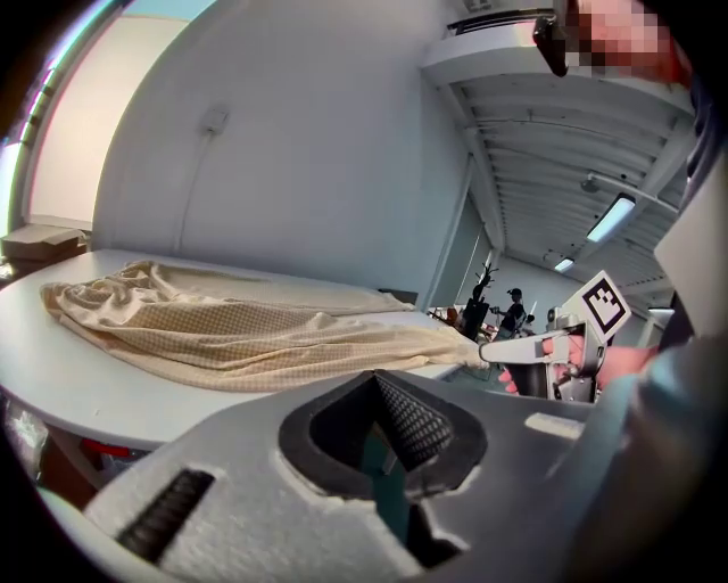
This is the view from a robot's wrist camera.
Q1. Which is farther from the spot the photo was taken from, the point at (341, 326) or the point at (241, 202)?
a: the point at (241, 202)
b: the point at (341, 326)
A1. a

Q2. Which of the pants located at (229, 342) or the point at (504, 223) is the shorter distance from the camera?
a: the point at (504, 223)
b: the pants located at (229, 342)
A2. b

Q3. Judge whether the point at (404, 133) lies more than 1800 mm away from the camera.
a: Yes
b: No
A3. b

Q4. does the point at (504, 269) exceed 6000 mm in distance from the camera
a: Yes
b: No
A4. b

Q5. What's the distance to the point at (518, 240) from the camera position?
a: 3295 mm
b: 6958 mm
A5. a

Q6. From the point at (350, 240), how far is the point at (341, 326)?
a: 658 mm
b: 419 mm
c: 267 mm
A6. a

Q7. Tell me the distance from the viewpoint to the point at (350, 240).
a: 1898 mm
b: 909 mm
A7. b

